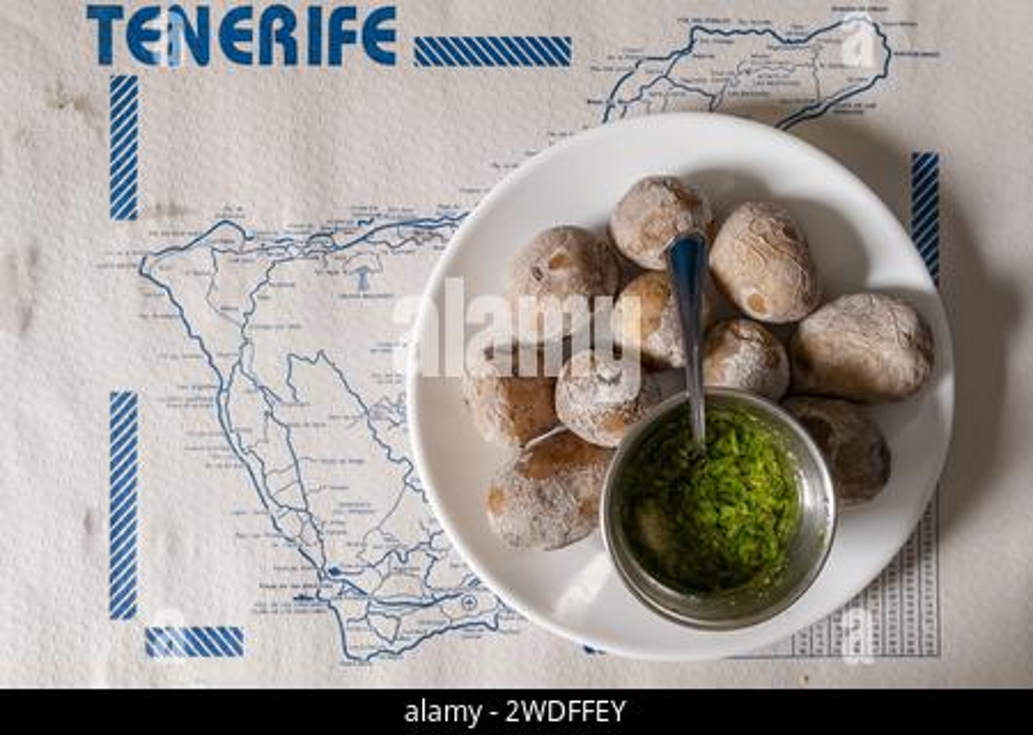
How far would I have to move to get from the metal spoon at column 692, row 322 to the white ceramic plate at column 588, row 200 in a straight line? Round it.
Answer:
Approximately 8 centimetres.
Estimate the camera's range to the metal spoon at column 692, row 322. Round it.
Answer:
Approximately 65 centimetres.
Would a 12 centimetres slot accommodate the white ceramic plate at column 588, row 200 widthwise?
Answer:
Nope.
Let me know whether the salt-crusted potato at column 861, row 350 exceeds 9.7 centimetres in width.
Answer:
Nope.
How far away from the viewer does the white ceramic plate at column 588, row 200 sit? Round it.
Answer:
Approximately 70 centimetres.
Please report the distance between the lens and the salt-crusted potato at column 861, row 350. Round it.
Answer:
Approximately 67 centimetres.
